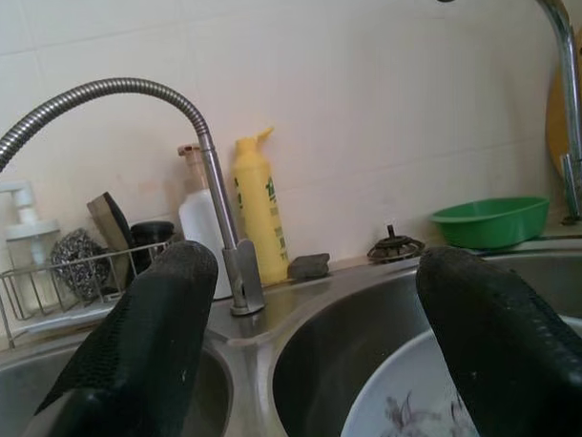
how about the spot at pixel (452, 313), is it farther than 0.06 m from the camera
Return a boolean.
Answer: True
How far do you reckon the spot at pixel (452, 313) is from the spot at pixel (304, 172)? In m, please.
Answer: 0.476 m
How far back from the lens is the spot at pixel (298, 345)? In m, please.
Answer: 0.349 m
What's the distance to the spot at pixel (427, 205) from the camera position? In m, please.
Answer: 0.570 m
Seen from the camera, which is farther off, the spot at pixel (304, 172) or the spot at pixel (468, 314)?
Answer: The spot at pixel (304, 172)
Is the spot at pixel (581, 139) more than 0.3 m from where the picture was taken? Return a boolean.
Answer: True
From where this photo was taken, how far away is the spot at pixel (106, 180)? In m, please.
Answer: 0.520 m
